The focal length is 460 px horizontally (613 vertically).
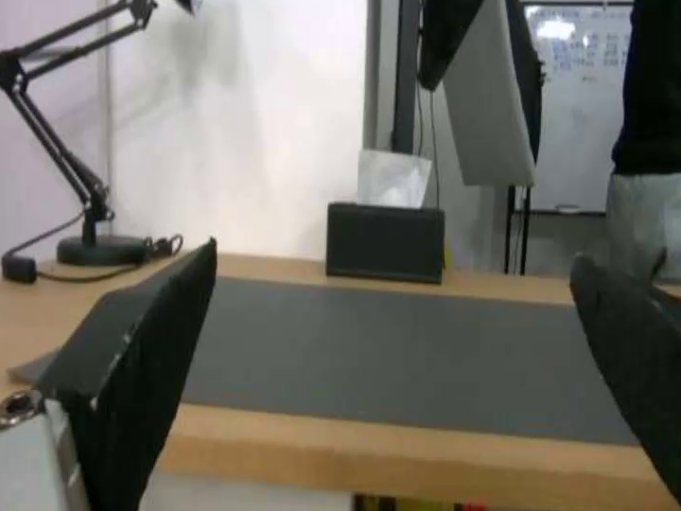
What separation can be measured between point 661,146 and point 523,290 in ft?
2.25

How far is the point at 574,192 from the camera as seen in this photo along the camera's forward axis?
2660 millimetres

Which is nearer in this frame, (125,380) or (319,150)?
(125,380)

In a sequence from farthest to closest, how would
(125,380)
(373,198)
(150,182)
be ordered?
(150,182), (373,198), (125,380)

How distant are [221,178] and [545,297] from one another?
64.9cm

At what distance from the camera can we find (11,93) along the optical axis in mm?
788

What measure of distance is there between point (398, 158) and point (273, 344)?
446 millimetres

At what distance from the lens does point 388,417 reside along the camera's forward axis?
0.33 m

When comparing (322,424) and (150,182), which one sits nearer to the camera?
(322,424)

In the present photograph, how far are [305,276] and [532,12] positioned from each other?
7.961ft

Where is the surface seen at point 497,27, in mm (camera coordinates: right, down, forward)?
(596, -650, 1740)

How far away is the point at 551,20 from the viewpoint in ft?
8.51

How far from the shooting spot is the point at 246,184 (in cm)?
96.4

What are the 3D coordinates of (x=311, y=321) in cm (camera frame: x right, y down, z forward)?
(-3.4, 5.8, 54.0)

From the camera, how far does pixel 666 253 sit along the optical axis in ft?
3.66

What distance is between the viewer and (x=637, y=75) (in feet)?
3.94

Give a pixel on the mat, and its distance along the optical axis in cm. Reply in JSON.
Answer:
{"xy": [395, 354], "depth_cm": 45.2}

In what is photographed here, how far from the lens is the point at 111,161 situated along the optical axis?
0.99 m
